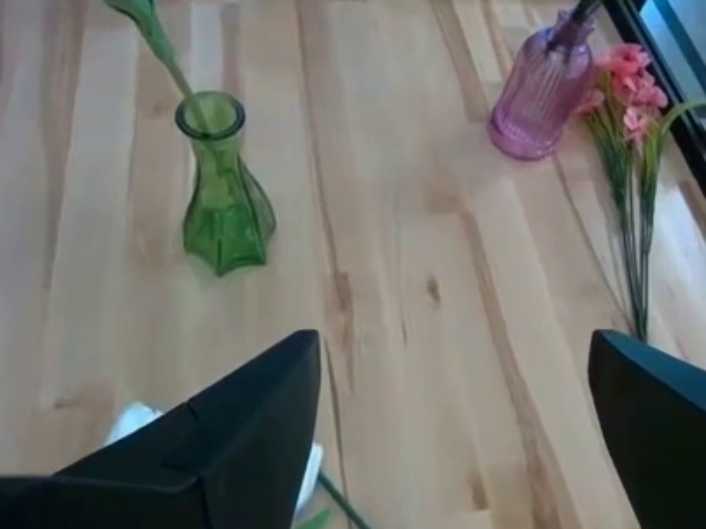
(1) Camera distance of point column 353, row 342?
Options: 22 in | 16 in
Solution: 16 in
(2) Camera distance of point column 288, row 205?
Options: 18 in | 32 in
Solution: 18 in
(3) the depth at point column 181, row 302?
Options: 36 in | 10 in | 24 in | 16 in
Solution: 16 in
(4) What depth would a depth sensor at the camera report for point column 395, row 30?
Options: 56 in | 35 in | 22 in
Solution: 22 in
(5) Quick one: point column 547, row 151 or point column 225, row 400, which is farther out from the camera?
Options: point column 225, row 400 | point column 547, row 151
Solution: point column 547, row 151
